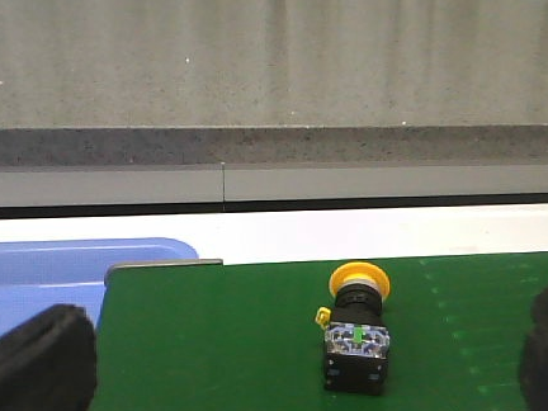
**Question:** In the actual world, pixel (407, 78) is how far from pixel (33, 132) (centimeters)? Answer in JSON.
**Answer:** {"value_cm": 40.3}

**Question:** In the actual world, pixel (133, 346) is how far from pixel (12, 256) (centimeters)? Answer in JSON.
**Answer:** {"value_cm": 19.9}

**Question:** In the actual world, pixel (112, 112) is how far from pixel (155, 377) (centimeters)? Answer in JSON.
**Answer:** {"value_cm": 32.5}

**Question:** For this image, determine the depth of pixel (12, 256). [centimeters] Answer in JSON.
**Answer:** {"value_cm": 52.6}

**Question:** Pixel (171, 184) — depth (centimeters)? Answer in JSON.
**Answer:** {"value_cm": 61.7}

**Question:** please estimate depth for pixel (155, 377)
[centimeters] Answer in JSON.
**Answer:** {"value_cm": 35.8}

